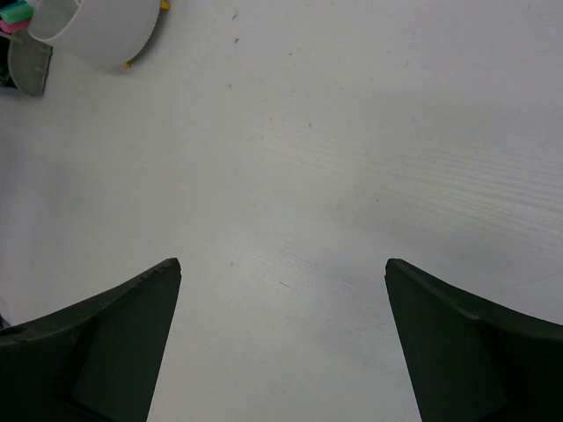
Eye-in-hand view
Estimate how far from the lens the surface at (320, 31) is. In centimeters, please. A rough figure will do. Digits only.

31

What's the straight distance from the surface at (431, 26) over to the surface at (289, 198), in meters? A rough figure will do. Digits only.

0.18

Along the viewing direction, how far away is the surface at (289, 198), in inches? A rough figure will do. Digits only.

13

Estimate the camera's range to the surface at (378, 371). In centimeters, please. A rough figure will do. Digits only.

27

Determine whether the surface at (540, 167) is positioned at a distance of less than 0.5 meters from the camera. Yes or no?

yes

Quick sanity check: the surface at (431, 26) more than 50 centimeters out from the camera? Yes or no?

no

